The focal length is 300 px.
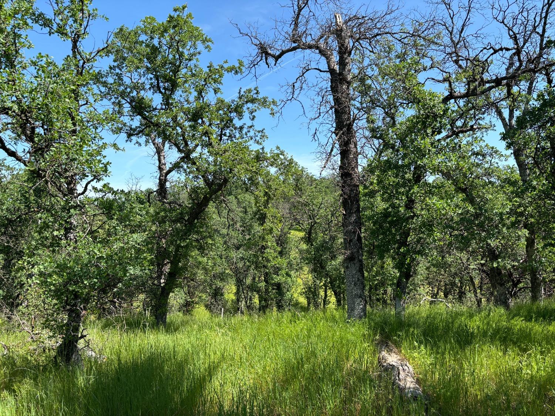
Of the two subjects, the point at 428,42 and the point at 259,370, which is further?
the point at 428,42

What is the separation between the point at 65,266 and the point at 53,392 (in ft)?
7.06

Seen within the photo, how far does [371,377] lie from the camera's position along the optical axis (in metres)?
3.84

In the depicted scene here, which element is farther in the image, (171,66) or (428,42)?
(171,66)

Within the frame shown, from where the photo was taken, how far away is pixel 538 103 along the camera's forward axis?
25.1ft

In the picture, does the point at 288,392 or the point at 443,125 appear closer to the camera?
the point at 288,392

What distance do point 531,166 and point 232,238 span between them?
14.2 m

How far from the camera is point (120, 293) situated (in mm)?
6438

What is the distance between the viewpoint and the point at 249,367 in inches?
180

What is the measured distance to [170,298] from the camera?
13.7 metres

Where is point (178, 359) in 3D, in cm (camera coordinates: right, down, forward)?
(-156, 241, 470)

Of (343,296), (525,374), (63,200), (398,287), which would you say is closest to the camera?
(525,374)

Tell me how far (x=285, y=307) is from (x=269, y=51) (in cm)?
1632

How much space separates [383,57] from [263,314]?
801 cm

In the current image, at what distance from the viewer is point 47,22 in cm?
653

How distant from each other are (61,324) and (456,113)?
431 inches

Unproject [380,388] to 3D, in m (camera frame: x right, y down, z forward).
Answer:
(1.26, 2.19, 3.60)

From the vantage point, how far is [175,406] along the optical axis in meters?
3.43

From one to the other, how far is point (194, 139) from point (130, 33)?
186 inches

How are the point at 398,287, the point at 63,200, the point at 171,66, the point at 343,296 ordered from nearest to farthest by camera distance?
the point at 63,200 < the point at 398,287 < the point at 171,66 < the point at 343,296

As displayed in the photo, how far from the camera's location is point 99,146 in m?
6.11

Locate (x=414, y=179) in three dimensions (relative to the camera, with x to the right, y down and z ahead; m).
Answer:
(3.89, -0.80, 8.40)

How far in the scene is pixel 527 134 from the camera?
8.65 metres
